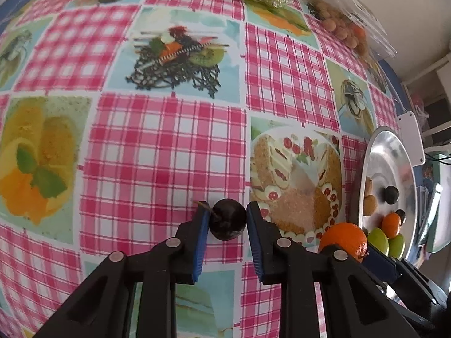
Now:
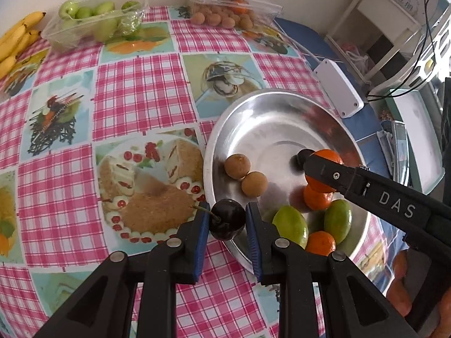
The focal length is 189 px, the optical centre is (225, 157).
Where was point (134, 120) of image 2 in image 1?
[292, 105]
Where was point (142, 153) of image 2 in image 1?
[301, 146]
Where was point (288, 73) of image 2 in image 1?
[386, 113]
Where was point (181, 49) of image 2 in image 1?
[323, 51]
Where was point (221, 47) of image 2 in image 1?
[349, 65]
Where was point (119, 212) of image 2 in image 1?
[268, 205]
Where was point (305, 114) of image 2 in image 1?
[396, 156]
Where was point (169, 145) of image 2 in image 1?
[322, 147]
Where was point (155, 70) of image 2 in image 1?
[306, 60]
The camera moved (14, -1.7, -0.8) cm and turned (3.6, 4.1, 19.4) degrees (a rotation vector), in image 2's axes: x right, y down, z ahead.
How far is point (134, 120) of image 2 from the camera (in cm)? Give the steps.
In image 1: (292, 105)
Lens distortion: too large to triangulate
Depth ~ 19.4 cm
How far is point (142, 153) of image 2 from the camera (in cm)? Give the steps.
In image 1: (301, 146)
Lens distortion: too large to triangulate
Depth ~ 18.4 cm
